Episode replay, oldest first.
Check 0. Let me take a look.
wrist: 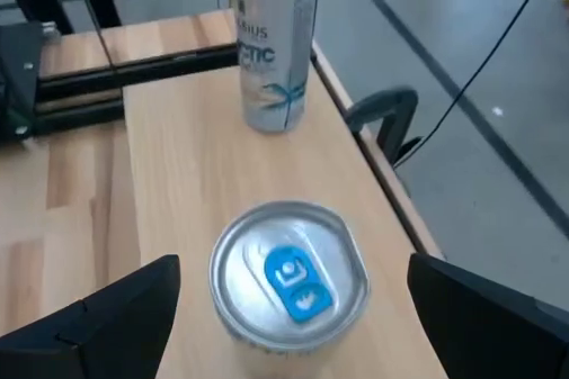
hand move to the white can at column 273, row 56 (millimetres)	left: 6, up: 63 and forward: 186
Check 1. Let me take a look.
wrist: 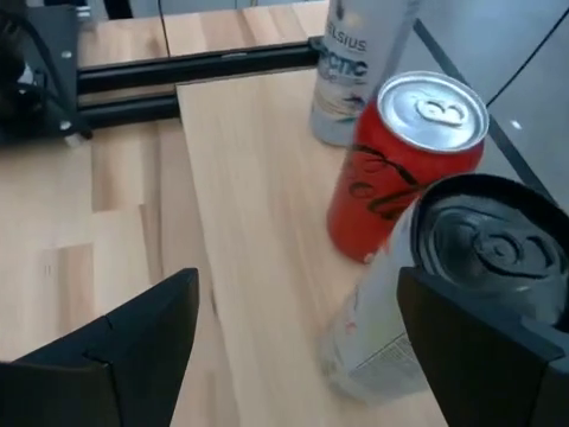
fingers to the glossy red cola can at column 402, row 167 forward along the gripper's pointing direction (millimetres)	85
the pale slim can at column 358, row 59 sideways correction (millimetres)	right: 50
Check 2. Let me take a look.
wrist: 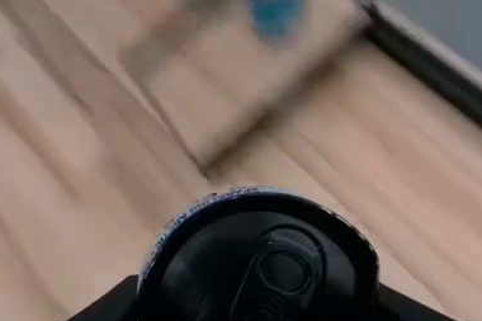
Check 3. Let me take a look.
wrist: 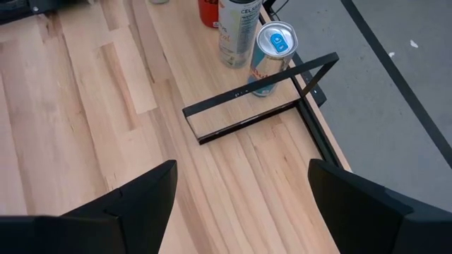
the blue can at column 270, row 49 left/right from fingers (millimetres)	right: 47
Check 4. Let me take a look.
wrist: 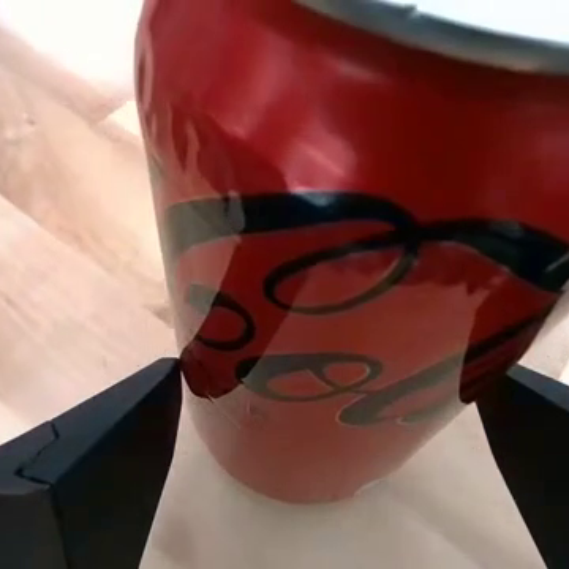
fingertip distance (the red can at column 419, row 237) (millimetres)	63
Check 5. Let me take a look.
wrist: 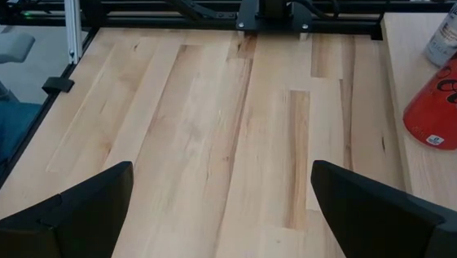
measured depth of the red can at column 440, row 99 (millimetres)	246
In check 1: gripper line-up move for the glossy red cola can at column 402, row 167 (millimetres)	right: 55 and up: 13
